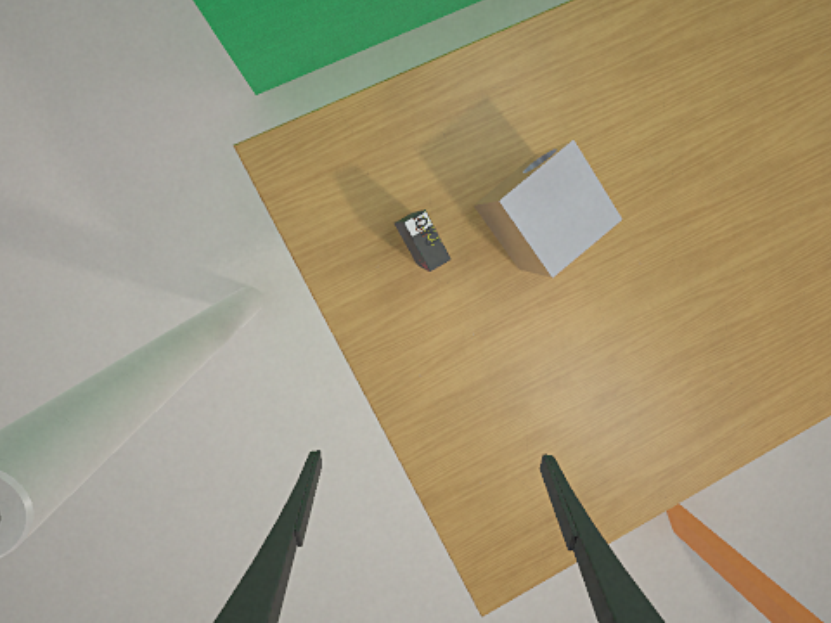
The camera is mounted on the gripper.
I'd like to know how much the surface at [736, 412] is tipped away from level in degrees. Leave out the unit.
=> 0
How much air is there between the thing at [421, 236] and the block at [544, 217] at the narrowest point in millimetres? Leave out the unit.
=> 53
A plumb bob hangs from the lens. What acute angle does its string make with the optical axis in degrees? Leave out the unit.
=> 16
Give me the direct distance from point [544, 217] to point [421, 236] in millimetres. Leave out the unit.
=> 99
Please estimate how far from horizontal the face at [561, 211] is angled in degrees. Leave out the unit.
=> 0
